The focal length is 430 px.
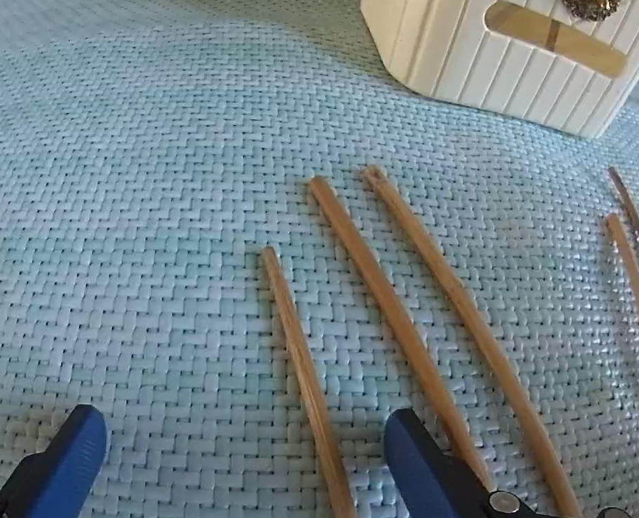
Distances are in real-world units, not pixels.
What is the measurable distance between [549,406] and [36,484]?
151mm

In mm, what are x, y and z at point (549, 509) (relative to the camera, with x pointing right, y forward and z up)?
(80, 109, -77)

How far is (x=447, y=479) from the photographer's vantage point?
8.1 centimetres

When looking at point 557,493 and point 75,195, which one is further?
point 75,195

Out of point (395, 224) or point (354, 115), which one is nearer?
point (395, 224)

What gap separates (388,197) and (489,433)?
9.0 cm

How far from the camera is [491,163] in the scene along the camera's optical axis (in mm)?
189

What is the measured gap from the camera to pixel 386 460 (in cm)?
10.9

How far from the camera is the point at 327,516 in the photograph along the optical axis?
10.1cm

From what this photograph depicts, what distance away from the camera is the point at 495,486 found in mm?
111

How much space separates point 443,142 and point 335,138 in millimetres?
53

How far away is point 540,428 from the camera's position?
12.0cm

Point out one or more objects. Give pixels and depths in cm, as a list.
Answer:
- light-blue woven mat (80,202): 14.3 cm

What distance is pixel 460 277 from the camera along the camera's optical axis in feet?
0.50

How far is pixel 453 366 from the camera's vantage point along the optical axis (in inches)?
5.18

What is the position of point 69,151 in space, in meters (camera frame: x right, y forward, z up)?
(-0.102, 0.156, 0.048)

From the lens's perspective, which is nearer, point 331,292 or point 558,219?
point 331,292
